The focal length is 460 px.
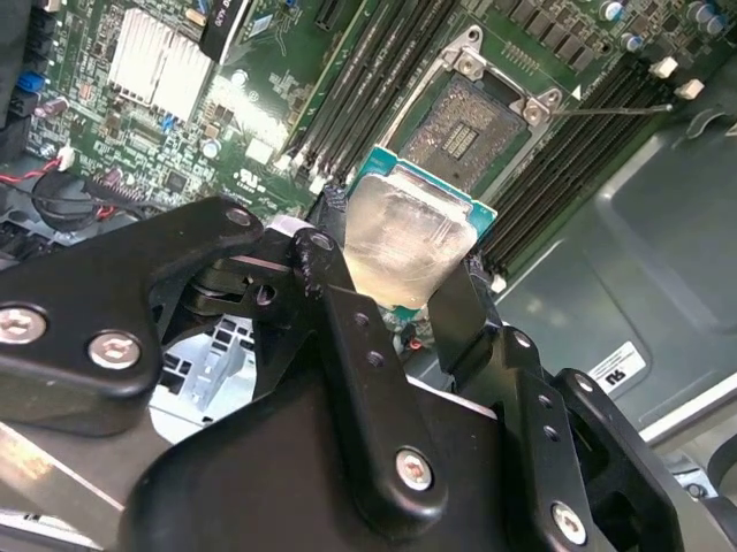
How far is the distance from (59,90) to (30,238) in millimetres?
90

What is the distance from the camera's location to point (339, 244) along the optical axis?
0.127m

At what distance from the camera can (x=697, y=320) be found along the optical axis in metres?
0.189

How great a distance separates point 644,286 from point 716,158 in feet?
0.237

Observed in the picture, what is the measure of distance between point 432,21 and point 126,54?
0.513 ft

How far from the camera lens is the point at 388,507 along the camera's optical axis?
5.7cm

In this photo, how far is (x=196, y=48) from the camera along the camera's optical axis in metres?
0.230

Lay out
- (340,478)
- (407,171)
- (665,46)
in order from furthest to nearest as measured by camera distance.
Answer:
(665,46) > (407,171) > (340,478)

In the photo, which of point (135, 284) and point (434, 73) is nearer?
point (135, 284)

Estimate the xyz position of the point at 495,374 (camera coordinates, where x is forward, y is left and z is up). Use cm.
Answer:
(10.7, -3.0, -2.3)

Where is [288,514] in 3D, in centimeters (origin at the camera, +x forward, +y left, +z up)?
(5.6, 1.0, -3.0)

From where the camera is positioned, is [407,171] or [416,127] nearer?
[407,171]

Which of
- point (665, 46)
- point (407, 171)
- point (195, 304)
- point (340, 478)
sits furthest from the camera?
point (665, 46)

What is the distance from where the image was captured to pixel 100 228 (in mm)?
289

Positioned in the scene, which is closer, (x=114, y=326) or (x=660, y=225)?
(x=114, y=326)

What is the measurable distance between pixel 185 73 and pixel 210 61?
0.049 feet

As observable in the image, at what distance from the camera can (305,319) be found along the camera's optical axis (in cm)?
9.4

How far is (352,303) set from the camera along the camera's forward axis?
9.1 cm

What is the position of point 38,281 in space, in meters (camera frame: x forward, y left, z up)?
(0.064, 0.046, -0.001)

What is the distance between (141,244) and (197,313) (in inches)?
0.86

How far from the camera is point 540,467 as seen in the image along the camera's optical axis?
0.245 feet

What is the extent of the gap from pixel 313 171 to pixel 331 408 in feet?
0.693

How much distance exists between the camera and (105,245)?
0.076 meters
